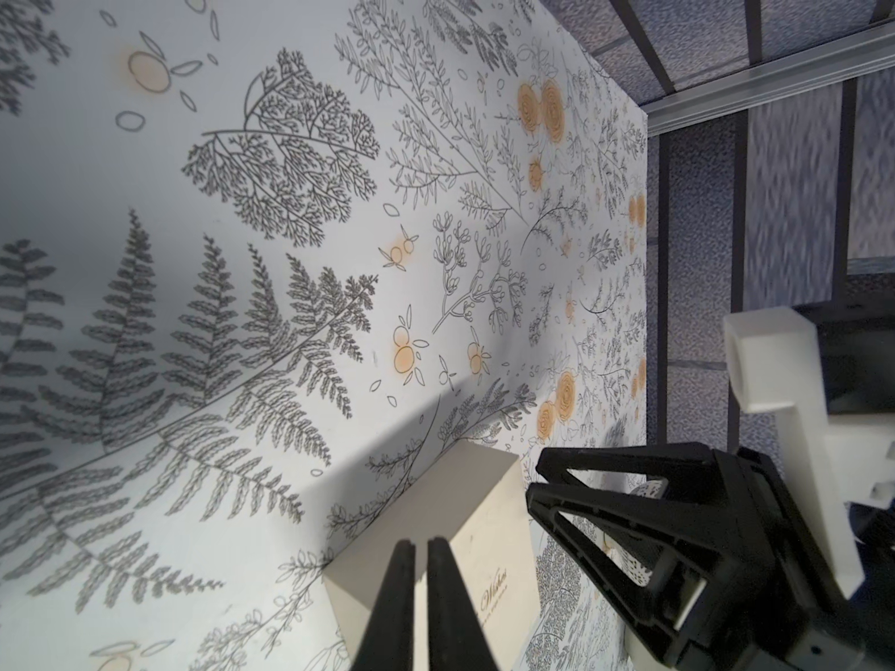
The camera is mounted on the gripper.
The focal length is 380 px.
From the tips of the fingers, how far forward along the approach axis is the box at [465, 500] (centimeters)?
5.2 cm
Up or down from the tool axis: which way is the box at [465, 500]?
Down
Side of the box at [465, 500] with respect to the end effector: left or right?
Right
